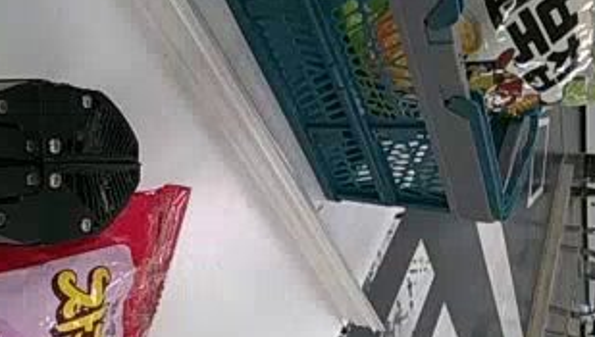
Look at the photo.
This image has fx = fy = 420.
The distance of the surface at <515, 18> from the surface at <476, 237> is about 3.60 meters.
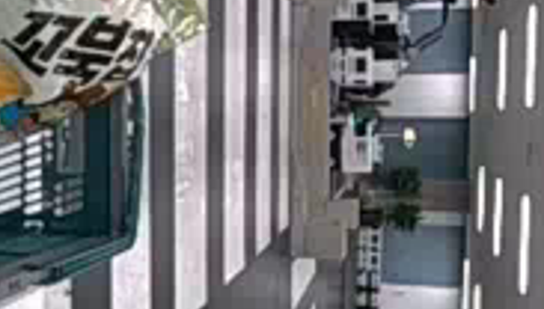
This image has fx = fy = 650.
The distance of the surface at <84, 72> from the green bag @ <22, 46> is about 0.05 meters.
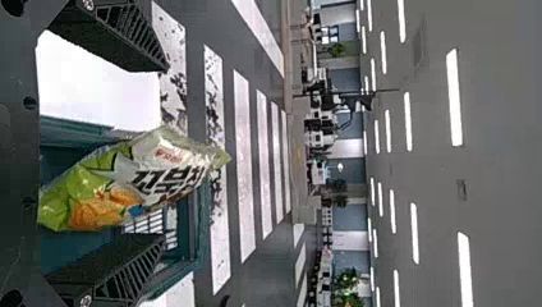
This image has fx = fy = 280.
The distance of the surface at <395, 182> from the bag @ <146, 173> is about 8.12 meters.
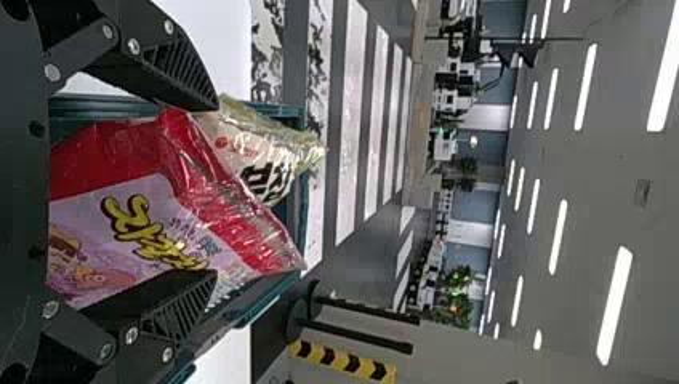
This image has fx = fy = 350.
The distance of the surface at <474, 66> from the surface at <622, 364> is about 7.90 meters.
